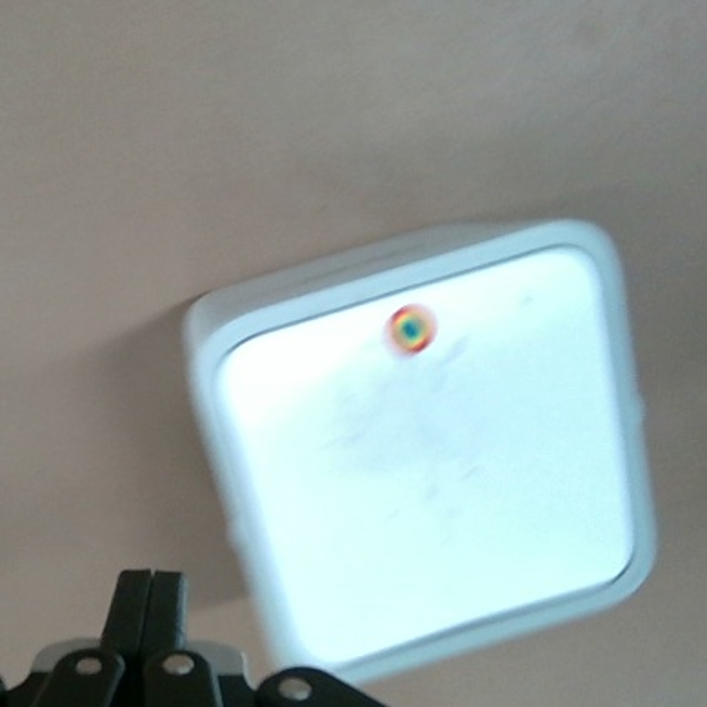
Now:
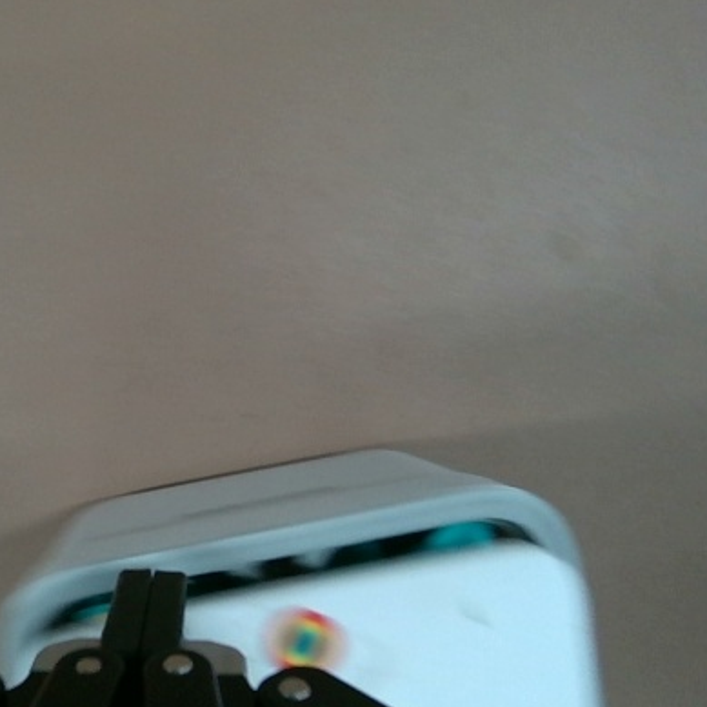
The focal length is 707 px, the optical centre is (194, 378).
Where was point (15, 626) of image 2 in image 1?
[194, 361]
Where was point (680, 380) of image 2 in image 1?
[687, 145]
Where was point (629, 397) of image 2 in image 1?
[642, 164]
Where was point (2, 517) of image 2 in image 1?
[118, 317]
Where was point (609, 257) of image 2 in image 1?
[629, 36]
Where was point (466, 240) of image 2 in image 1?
[501, 34]
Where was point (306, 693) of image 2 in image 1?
on the gripper
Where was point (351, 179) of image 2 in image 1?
out of view
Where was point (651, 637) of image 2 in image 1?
[653, 365]
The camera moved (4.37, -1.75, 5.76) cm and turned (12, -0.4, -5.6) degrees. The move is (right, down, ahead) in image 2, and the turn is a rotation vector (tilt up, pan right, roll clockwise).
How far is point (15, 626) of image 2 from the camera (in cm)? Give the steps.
Match in image 1: (194, 361)
Lens distortion: small
Corrected for the turn = (194, 361) rotated by (-12, 0.4, 5.6) degrees = (193, 511)
Disparity in x = 193 - 15 = 178 px
Pixels from centre = 193 - 194 = -1 px
Depth = (focal length * move right - pixels from centre * move ahead) / disparity = (707 * 4.37 - (-1) * 5.76) / 178 = (3089.59 - (-5.76)) / 178 = 3095.35 / 178 = 17.4 cm
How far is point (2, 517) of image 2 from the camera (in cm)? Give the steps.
Match in image 1: (118, 317)
Lens distortion: small
Corrected for the turn = (118, 317) rotated by (-12, 0.4, 5.6) degrees = (122, 458)
Disparity in x = 122 - 2 = 120 px
Pixels from centre = 122 - 194 = -72 px
Depth = (focal length * move right - pixels from centre * move ahead) / disparity = (707 * 4.37 - (-72) * 5.76) / 120 = (3089.59 - (-414.72)) / 120 = 3504.31 / 120 = 29.2 cm
